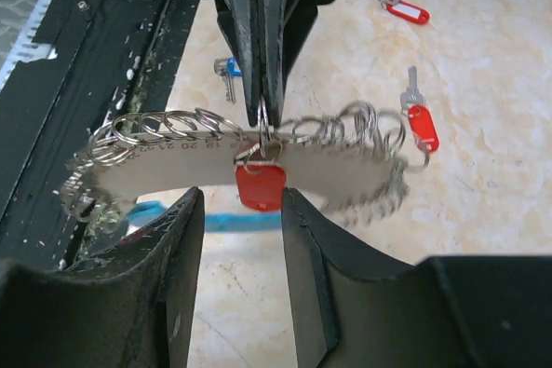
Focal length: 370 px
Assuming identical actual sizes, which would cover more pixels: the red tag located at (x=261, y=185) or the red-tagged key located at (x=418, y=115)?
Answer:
the red tag
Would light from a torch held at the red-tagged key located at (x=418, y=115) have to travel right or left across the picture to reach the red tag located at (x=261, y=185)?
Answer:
left
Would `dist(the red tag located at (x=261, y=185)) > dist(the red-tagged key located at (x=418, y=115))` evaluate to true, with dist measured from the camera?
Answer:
no
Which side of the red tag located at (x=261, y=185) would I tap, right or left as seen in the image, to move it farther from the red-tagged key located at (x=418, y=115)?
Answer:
right
